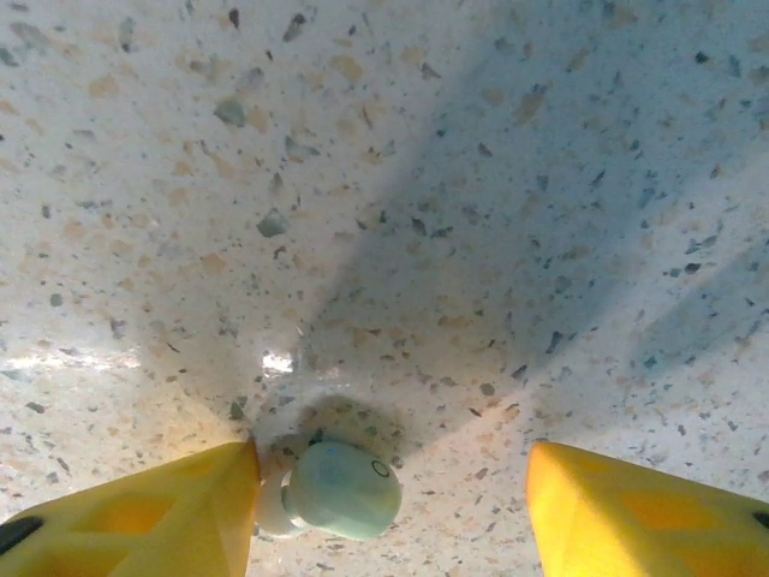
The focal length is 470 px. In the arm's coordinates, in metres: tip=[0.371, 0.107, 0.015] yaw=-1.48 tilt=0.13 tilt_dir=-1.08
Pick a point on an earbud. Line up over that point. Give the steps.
Earbud: at (340, 492)
Where the gripper would land: (393, 468)
Error right in the image: about -0.011 m
Error up in the image: about 0.005 m (measured in the arm's xy plane; from this camera angle, the point appears below the landing spot)
Image right, in the arm's axes = (cos(yaw), sin(yaw)) = (cos(-1.48), sin(-1.48)) = (0.091, -0.996)
Image up, in the arm's axes = (-sin(yaw), cos(yaw)) = (0.996, 0.091)
Move = error right * image right + error up * image up = -0.011 * (0.091, -0.996) + 0.005 * (0.996, 0.091) = (0.004, 0.011) m
New position = tip + move = (0.371, 0.107) + (0.004, 0.011) = (0.375, 0.118) m
Distance to move = sqrt(0.004^2 + 0.011^2) = 0.012 m
Lined up already (within 0.02 m)? 0.012 < 0.02, so yes
